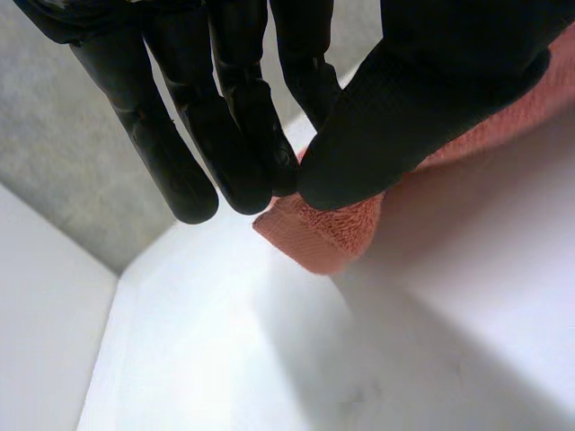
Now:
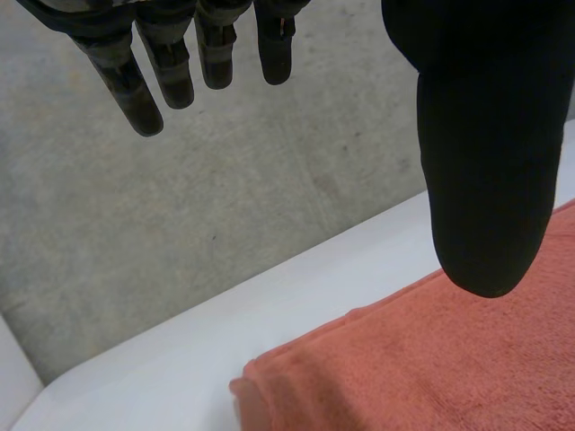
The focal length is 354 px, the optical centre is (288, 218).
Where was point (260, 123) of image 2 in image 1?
out of view
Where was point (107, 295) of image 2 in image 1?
[140, 191]
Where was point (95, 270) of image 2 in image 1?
[121, 172]
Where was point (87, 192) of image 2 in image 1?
[84, 98]
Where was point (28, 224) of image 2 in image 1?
[43, 144]
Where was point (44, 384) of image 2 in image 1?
[118, 275]
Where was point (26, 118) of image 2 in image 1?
out of view
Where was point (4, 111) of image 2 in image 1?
out of view
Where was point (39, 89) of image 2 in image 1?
out of view
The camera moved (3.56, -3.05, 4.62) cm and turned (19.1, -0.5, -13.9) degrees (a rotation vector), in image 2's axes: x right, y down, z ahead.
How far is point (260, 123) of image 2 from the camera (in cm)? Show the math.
Same point in image 1: out of view, so can't triangulate
Depth by eye ≈ 66.2 cm
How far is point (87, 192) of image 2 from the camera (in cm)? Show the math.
Same point in image 1: (84, 98)
Lens distortion: small
Without the rotation = (84, 98) rotated by (-19.1, 0.5, 13.9) degrees = (121, 179)
Shift in x = 121 - 87 = 34 px
Pixels from centre = 121 - 288 = -167 px
Depth = (focal length · move right - pixels from centre · move ahead) / shift = (354 · 3.56 - (-167) · 4.62) / 34 = (1260.24 - (-771.54)) / 34 = 2031.78 / 34 = 59.8 cm
